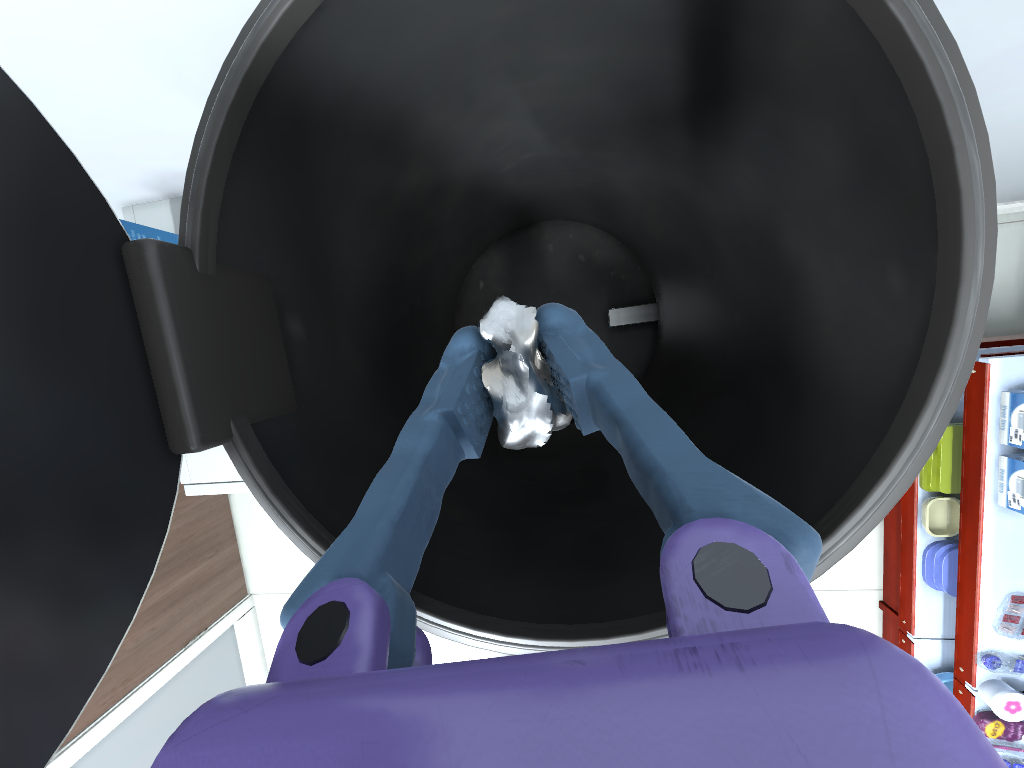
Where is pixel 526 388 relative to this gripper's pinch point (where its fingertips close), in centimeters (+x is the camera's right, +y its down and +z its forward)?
(0.2, 1.4, -2.2)

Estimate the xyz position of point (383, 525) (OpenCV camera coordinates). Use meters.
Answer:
(-0.028, 0.030, 0.079)

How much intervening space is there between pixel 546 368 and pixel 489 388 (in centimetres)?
2.0

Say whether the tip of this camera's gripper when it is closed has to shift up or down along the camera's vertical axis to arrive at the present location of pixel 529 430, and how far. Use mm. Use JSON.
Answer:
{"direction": "down", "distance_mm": 27}

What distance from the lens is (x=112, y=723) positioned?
1.141 meters

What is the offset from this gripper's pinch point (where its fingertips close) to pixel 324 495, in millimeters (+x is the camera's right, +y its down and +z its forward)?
(-81, 59, 20)

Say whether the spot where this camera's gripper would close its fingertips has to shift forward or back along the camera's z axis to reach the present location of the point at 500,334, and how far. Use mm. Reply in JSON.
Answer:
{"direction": "back", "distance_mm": 20}

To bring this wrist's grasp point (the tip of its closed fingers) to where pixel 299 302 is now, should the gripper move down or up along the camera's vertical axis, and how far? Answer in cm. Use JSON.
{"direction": "up", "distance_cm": 2.7}

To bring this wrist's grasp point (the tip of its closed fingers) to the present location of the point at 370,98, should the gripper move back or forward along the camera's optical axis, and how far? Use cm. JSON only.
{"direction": "forward", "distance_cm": 2.5}

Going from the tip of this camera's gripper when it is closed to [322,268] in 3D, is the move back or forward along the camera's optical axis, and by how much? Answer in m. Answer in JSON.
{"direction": "forward", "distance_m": 0.058}

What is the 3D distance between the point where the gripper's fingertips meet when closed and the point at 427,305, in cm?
23.7

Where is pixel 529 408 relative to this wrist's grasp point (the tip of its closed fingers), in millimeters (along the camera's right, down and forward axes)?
(3, 20, -22)

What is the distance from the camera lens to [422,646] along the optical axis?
0.073 m

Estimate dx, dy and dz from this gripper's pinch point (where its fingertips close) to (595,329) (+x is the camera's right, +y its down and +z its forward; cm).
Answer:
(9.3, -5.0, 28.7)

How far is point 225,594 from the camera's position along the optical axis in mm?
1553

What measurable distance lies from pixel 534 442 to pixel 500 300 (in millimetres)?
47

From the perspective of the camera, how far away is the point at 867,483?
111 mm

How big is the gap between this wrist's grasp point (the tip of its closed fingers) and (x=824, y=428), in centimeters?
11.8

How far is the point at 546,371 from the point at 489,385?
1.9 centimetres

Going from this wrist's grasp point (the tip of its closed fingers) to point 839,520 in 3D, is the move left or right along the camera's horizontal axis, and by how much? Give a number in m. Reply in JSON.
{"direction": "right", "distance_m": 0.097}
